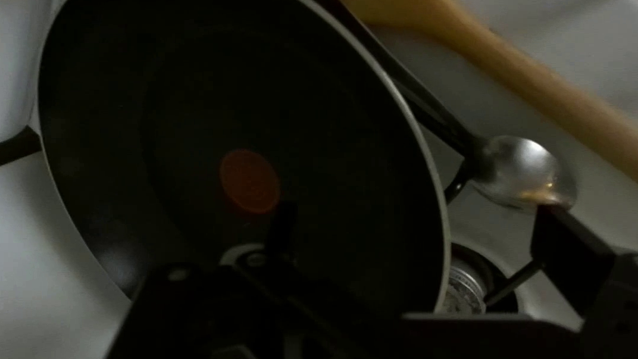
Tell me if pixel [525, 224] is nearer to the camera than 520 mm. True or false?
true
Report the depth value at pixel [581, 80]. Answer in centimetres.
I'd say 20.0 cm.
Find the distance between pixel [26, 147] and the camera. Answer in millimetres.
Roughly 448 mm.
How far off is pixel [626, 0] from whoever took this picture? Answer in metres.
I'd estimate 0.182 m.
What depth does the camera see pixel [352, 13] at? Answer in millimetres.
Estimated at 226 mm.
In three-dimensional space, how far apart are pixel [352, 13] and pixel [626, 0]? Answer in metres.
roughly 0.123 m
